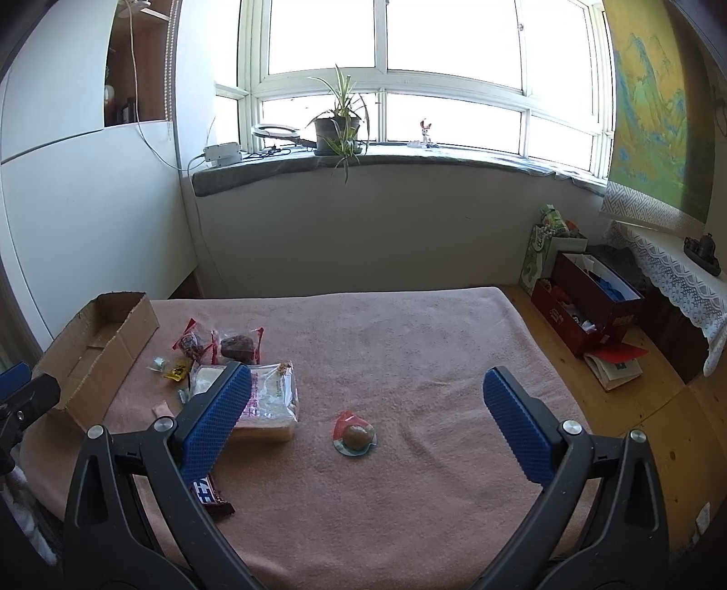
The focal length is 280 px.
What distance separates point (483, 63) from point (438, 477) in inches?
73.38

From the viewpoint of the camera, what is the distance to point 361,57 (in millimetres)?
1134

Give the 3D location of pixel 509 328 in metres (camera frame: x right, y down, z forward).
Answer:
(0.213, 0.061, 0.369)

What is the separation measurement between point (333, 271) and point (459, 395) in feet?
2.173

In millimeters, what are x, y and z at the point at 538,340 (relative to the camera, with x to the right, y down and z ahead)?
(519, 159, 712)

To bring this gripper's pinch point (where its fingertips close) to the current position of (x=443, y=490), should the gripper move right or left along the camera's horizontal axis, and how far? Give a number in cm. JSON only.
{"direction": "right", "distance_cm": 6.8}

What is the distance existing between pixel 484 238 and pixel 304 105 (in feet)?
3.813

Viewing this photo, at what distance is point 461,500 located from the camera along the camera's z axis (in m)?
0.178

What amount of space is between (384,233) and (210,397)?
0.795 metres

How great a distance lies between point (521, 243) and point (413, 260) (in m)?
0.408

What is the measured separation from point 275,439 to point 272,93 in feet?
5.172

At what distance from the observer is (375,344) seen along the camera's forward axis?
1.188 feet

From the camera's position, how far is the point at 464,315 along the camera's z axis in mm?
406

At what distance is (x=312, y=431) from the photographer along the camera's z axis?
9.84 inches

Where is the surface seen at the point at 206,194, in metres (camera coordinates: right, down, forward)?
(-0.497, -0.291, 0.748)

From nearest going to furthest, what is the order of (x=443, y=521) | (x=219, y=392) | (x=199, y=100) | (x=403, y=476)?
(x=219, y=392)
(x=443, y=521)
(x=403, y=476)
(x=199, y=100)

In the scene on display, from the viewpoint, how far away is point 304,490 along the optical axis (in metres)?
0.193

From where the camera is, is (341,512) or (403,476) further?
(403,476)

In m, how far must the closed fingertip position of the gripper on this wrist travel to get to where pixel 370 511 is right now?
0.156

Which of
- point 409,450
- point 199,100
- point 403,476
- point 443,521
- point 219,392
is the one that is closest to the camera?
point 219,392

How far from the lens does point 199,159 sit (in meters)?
0.731

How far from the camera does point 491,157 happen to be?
91.7 cm

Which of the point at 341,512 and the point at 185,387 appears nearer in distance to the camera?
the point at 341,512

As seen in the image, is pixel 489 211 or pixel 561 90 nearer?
pixel 489 211

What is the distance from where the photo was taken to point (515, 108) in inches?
49.06

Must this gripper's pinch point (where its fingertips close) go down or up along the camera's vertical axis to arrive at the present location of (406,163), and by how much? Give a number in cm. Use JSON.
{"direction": "up", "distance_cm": 39.0}

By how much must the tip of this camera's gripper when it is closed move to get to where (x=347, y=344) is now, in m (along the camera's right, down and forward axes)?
(-0.023, 0.039, 0.234)
